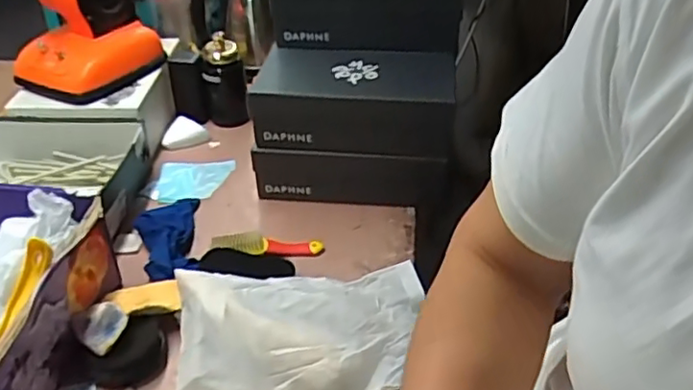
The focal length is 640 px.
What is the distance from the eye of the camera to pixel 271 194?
100.5 centimetres

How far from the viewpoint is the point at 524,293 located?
15.78 inches

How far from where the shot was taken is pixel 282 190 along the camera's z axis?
3.285 feet

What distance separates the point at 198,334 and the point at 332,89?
41.1cm

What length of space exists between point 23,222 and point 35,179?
318mm

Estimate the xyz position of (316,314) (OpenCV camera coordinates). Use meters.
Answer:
(-0.034, 0.133, 0.713)

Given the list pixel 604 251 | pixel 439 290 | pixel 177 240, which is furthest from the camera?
pixel 177 240

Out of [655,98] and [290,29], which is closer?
[655,98]

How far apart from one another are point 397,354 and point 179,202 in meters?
0.464

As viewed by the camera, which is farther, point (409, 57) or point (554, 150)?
point (409, 57)

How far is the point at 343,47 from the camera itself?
1022 mm

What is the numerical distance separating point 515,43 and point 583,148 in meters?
1.101

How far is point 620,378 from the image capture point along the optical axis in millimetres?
269

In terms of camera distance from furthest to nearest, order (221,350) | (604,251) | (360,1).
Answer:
(360,1) > (221,350) > (604,251)

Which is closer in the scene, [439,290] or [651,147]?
[651,147]

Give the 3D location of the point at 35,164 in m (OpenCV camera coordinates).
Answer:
(-0.523, -0.051, 1.075)

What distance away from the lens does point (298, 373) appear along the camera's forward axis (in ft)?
2.230

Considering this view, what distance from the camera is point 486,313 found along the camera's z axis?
37.7cm

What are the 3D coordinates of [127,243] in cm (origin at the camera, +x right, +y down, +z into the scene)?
(-31.5, 7.0, 91.9)

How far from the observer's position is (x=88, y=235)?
747 mm

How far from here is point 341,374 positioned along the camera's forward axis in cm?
67.6

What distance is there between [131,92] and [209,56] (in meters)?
0.157

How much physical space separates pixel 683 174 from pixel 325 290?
541mm
